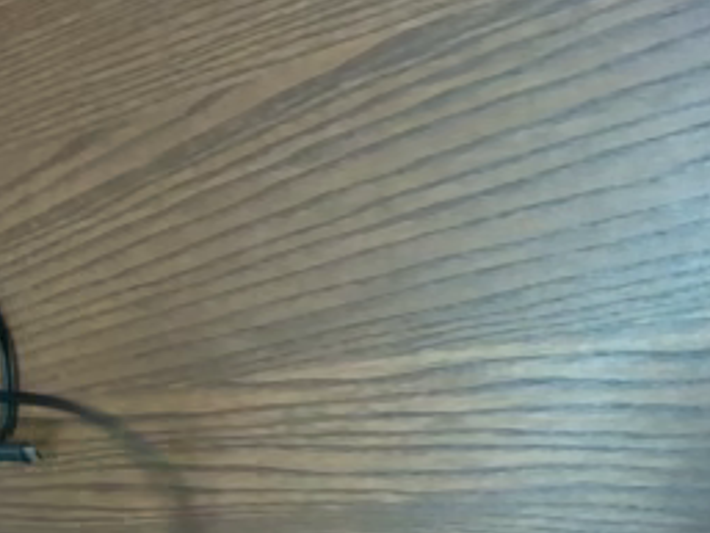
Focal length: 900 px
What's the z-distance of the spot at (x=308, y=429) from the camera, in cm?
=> The camera is 35.5 cm from the spot at (x=308, y=429).
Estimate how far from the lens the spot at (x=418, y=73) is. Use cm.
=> Somewhere near 34.2 cm.
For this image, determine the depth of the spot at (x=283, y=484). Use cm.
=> Roughly 35.8 cm.
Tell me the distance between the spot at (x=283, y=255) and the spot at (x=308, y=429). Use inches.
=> About 2.8 in apart.
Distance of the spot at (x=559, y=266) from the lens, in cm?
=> Maybe 31.4 cm.
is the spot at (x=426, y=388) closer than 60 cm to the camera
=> yep
